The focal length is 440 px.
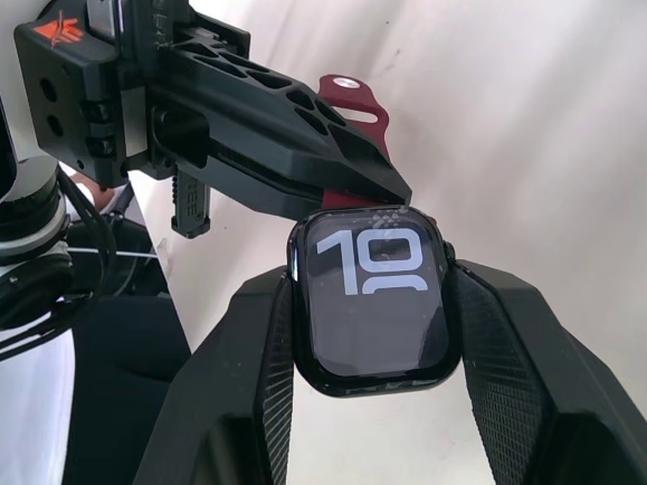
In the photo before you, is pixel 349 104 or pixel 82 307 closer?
pixel 349 104

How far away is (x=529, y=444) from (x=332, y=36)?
8.38 inches

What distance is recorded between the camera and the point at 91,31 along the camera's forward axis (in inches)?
4.42

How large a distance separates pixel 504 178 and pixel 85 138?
0.12 metres

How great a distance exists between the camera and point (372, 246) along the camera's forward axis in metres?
0.10

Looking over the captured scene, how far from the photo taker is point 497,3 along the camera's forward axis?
0.15 m

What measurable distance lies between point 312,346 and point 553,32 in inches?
4.90

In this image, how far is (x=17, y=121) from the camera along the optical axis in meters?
0.13

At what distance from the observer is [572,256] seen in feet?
0.42

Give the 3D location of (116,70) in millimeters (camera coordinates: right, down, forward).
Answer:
(-51, -42, 107)

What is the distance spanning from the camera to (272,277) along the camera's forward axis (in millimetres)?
91

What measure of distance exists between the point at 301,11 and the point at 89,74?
0.18 metres

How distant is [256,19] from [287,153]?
0.761 feet

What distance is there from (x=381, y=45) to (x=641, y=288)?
14.2 centimetres

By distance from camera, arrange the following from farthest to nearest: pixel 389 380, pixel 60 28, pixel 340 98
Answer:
pixel 340 98 → pixel 60 28 → pixel 389 380

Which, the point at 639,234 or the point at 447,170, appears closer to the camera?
the point at 639,234

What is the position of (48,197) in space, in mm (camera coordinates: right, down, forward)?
(-156, -26, 250)

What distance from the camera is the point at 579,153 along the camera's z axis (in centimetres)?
12.8

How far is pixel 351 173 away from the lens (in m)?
0.11

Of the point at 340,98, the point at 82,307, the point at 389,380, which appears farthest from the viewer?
the point at 82,307

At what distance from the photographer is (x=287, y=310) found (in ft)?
0.29

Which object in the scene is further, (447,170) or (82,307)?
(82,307)

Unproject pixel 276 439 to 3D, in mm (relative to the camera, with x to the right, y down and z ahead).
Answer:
(-7, 30, 67)
